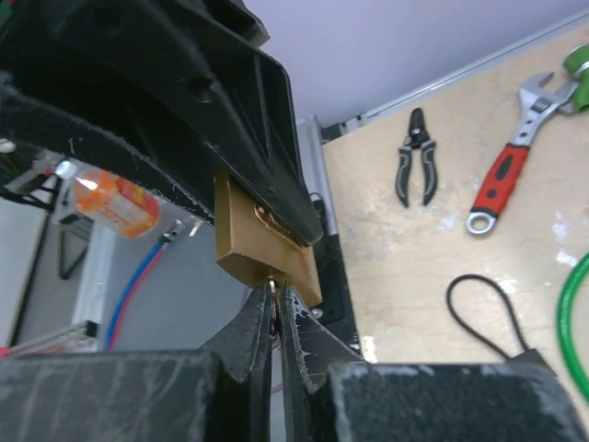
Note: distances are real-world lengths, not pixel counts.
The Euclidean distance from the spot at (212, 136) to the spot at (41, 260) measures 122in.
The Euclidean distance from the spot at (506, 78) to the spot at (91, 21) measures 25in.
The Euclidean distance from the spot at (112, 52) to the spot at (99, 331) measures 30in.
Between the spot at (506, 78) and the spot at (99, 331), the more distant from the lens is the spot at (99, 331).
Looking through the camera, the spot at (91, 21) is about 4in away.
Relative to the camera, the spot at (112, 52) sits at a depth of 4in.
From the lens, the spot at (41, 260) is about 106in away.
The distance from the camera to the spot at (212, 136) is 5in.
